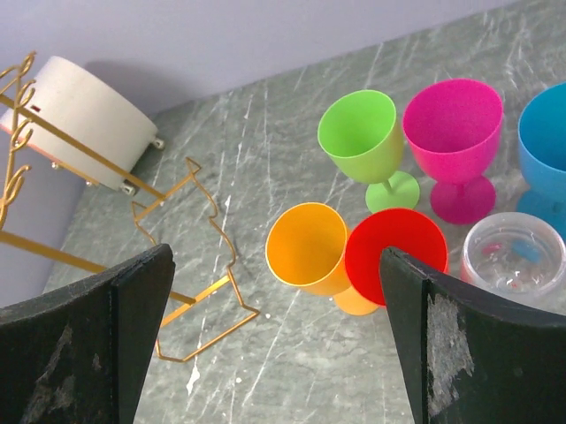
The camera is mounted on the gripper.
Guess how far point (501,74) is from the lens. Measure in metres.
0.481m.
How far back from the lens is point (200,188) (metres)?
0.678m.
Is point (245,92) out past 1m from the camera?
No.
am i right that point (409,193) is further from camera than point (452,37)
No.
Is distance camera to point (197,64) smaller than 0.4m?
No.
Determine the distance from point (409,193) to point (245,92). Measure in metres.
0.440m.
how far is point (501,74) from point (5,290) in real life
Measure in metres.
1.041m.
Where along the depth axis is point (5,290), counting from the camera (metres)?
0.767m.
